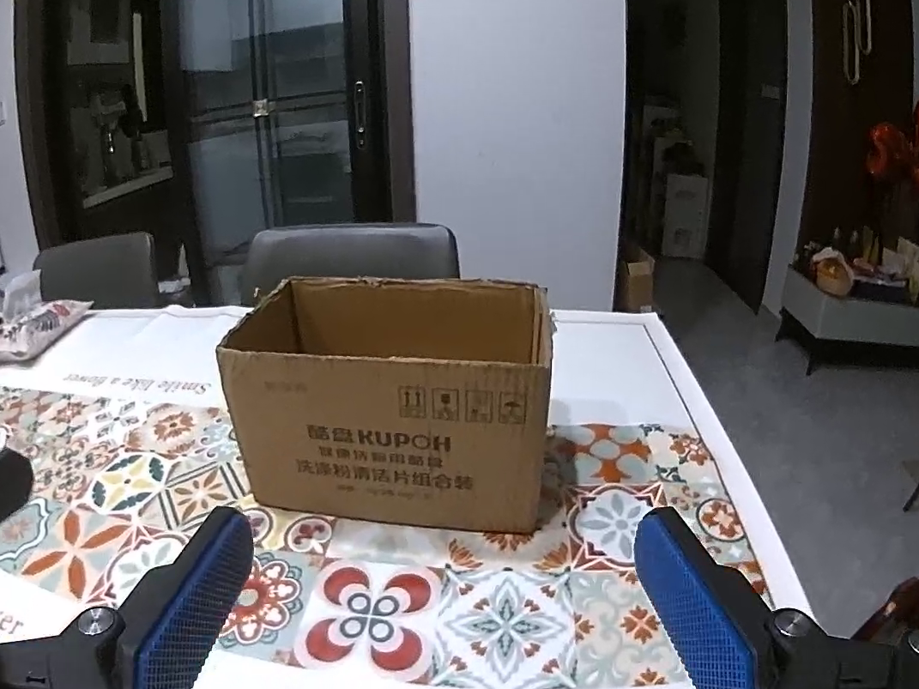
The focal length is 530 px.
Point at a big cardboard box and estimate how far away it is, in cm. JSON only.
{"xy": [400, 402], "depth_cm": 34.5}
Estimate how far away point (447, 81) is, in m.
1.32
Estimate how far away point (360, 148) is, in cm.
151.9
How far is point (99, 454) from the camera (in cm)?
48.7
